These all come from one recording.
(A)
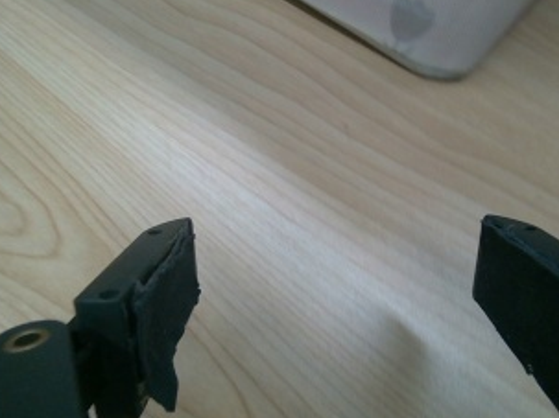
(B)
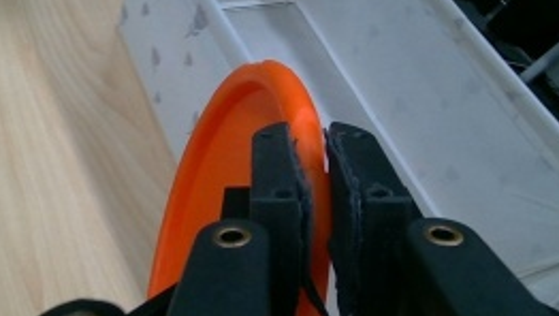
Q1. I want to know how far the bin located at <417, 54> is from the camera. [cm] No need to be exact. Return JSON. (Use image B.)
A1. {"result_cm": 53}

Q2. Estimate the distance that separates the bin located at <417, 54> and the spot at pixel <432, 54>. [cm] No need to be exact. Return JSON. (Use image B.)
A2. {"result_cm": 2}

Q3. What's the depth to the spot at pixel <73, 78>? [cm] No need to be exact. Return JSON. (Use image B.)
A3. {"result_cm": 48}

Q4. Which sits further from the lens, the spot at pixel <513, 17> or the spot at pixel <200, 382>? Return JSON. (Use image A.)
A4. {"result": "spot at pixel <513, 17>"}

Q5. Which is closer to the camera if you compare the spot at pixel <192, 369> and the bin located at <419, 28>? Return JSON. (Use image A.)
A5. {"result": "spot at pixel <192, 369>"}

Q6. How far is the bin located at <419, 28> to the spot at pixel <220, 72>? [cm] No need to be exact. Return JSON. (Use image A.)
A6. {"result_cm": 8}

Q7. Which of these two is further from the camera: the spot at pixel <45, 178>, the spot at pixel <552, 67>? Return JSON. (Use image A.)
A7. {"result": "spot at pixel <552, 67>"}

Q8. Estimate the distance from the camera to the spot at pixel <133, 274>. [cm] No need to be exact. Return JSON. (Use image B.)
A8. {"result_cm": 41}

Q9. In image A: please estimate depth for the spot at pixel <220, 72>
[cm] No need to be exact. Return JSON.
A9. {"result_cm": 17}

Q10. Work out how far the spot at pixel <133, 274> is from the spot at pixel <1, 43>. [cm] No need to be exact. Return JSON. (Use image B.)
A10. {"result_cm": 28}

